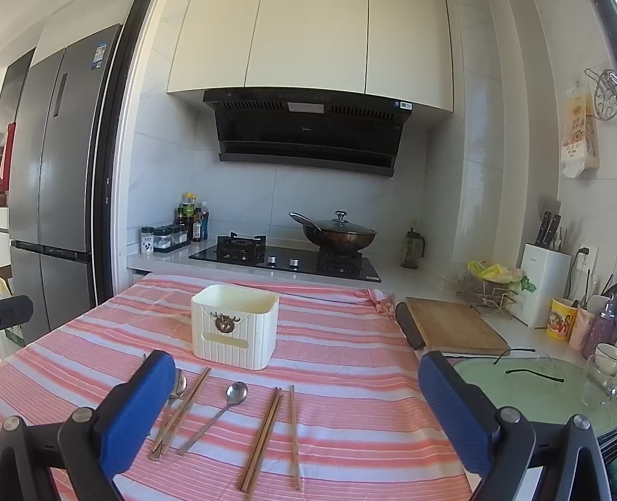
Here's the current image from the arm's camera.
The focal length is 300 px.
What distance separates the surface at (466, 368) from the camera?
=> 0.458 m or so.
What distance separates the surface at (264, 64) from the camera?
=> 1.044 m or so.
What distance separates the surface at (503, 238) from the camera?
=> 0.921 m or so.
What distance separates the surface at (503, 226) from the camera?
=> 0.926 m or so.
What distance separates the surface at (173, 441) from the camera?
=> 0.314 m or so.
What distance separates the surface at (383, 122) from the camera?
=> 1.199 m or so.
